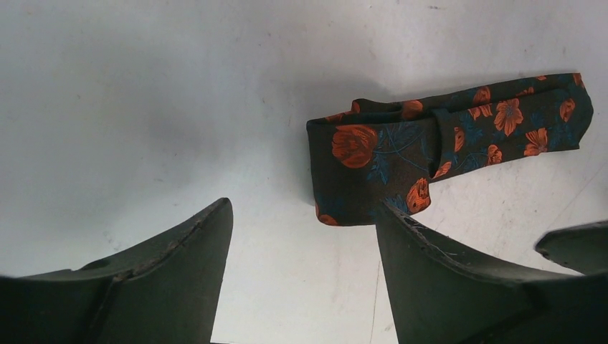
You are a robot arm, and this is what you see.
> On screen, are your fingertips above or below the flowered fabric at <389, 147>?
below
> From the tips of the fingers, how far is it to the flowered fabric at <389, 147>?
5.6 cm
